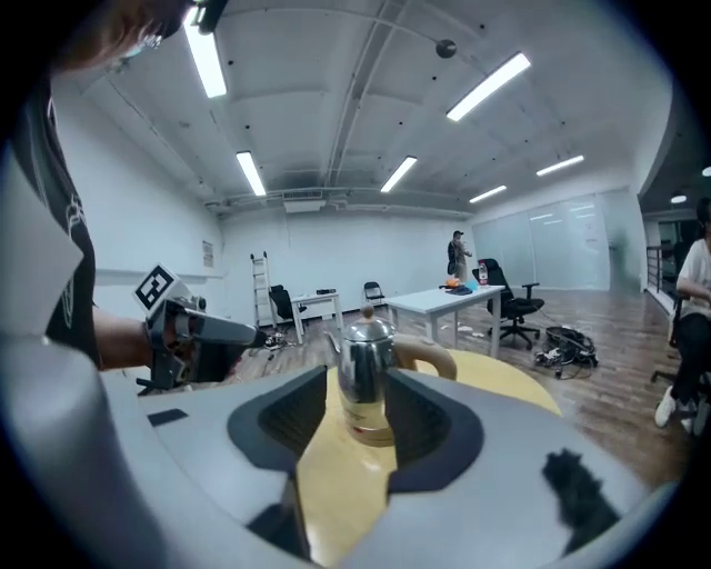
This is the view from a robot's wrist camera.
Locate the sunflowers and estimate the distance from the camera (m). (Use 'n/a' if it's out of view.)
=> n/a
